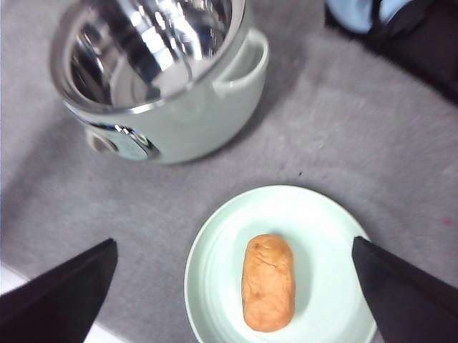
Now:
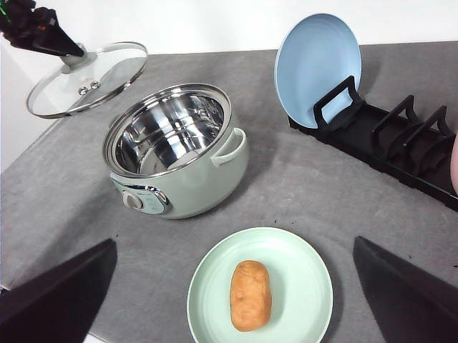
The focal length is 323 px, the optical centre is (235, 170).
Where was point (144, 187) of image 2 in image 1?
[116, 128]
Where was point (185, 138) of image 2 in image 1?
[171, 39]
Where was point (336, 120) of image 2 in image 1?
[399, 18]
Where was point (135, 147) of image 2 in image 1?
[98, 60]
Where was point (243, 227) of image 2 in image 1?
[256, 181]
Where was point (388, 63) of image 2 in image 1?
out of view
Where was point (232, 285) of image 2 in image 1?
[244, 272]
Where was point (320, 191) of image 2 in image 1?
[365, 132]
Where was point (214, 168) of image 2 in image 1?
[218, 100]
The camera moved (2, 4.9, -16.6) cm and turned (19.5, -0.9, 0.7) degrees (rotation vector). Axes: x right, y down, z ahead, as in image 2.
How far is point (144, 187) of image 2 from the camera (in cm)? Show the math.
Same point in image 1: (116, 128)
Lens distortion: small
With the camera's turn undone = (116, 128) rotated by (-19.5, 0.9, -0.7) degrees = (120, 241)
Disparity in y = 241 - 187 = 54 px
Pixels from centre = 241 - 170 = 71 px
Depth = (focal length * move down - pixels from centre * move ahead) / disparity = (323 * 4.9 - 71 * (-16.6)) / 54 = (1582.7 - (-1178.6)) / 54 = 2761.3 / 54 = 51.1 cm
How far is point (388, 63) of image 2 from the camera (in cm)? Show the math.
Same point in image 1: out of view, so can't triangulate
Estimated depth ≈ 72.1 cm
